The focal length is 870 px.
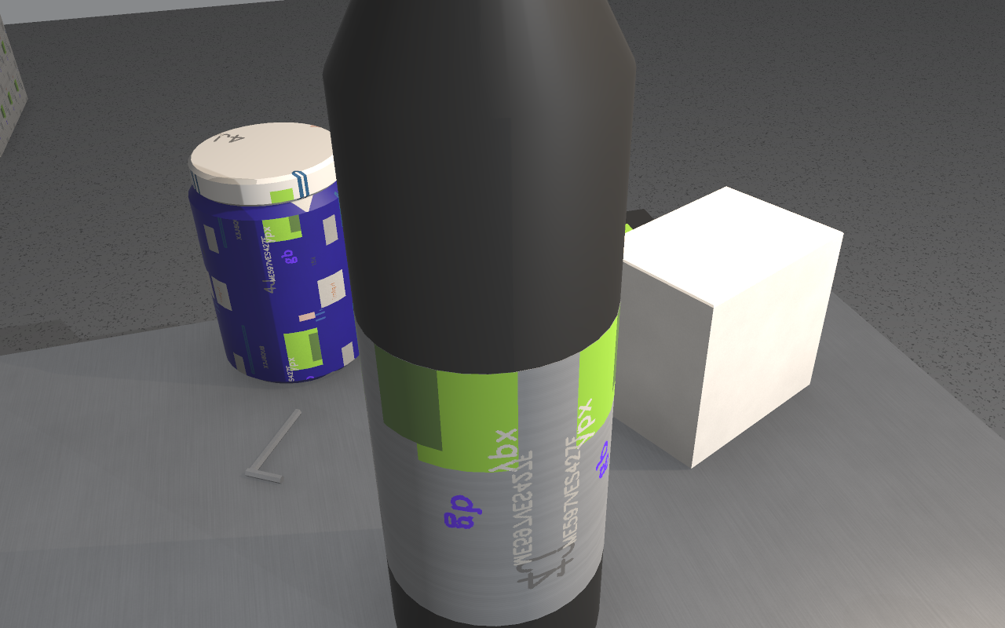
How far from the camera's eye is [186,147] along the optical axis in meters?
2.876

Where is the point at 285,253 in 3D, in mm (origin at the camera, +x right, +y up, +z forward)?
(-112, 31, 452)

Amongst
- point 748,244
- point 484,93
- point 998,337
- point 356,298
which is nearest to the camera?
point 484,93

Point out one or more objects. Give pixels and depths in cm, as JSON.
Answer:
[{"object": "hex key", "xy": [268, 450], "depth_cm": 45.2}]

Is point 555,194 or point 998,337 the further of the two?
point 998,337

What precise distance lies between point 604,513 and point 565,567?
0.096 feet

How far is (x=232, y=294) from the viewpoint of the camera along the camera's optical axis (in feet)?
1.540

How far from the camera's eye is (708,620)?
365mm

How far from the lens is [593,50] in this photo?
221 mm

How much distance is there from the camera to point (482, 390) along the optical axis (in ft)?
0.843

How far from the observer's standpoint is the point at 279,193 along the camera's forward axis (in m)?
0.437

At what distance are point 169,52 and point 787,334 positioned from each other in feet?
12.553

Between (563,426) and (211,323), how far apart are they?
0.350 metres

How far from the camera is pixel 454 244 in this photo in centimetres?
23.1

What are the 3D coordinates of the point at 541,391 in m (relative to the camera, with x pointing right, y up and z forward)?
(0.012, -0.023, 0.261)

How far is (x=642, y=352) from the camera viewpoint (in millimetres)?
434

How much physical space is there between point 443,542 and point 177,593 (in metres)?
0.154

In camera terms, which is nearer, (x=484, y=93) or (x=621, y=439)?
(x=484, y=93)
